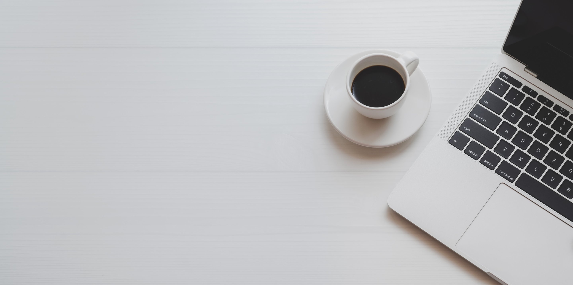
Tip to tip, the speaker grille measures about 0.098 m.
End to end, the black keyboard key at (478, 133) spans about 0.040 m.
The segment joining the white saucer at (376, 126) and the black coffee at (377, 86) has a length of 0.044 m.
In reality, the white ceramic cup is 0.081 m wide.
